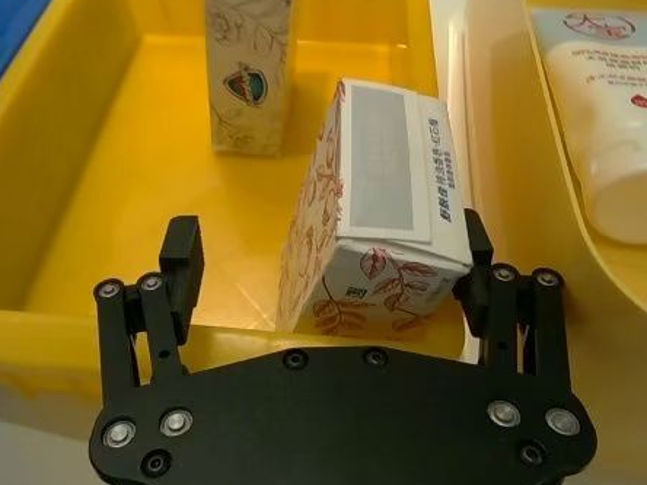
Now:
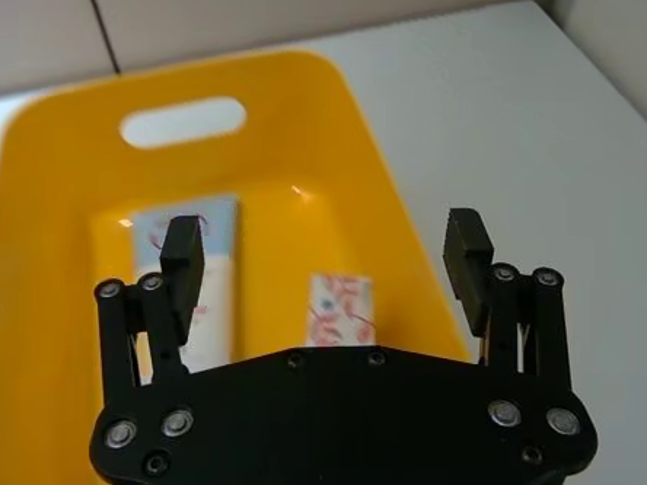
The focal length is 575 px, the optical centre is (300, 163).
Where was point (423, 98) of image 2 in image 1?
out of view
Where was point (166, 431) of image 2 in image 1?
on the gripper
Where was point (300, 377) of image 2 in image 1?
on the gripper
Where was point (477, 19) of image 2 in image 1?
out of view
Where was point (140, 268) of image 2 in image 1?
[552, 50]
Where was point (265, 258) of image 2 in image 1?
out of view
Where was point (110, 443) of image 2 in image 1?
on the gripper
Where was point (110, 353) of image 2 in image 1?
on the gripper
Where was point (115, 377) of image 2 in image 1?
on the gripper
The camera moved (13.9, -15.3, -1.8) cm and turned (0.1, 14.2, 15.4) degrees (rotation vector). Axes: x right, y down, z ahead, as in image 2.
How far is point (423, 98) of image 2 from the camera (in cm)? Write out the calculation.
Match in image 1: out of view, so can't triangulate
Depth ≈ 46.6 cm
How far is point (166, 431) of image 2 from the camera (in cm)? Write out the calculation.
Match in image 1: it moves with the camera, so can't triangulate
Depth ≈ 10.6 cm
